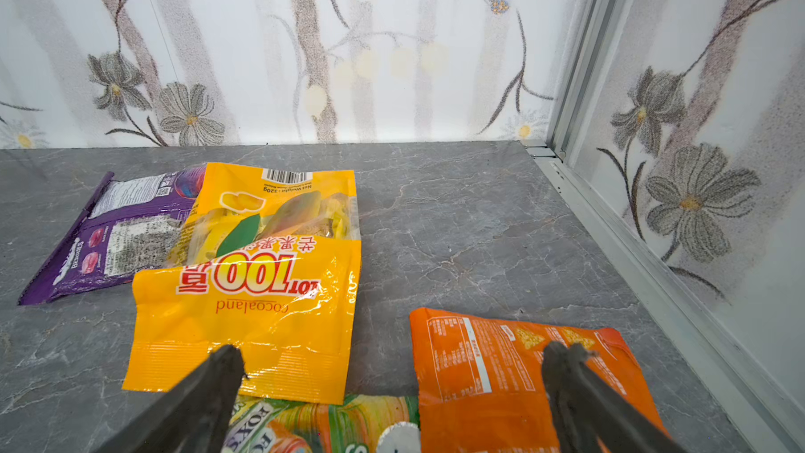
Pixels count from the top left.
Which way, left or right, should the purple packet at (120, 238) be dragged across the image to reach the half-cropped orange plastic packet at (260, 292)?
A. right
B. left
A
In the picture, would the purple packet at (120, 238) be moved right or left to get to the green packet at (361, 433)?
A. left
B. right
B
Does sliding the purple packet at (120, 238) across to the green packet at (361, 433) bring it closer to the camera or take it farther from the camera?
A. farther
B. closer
B
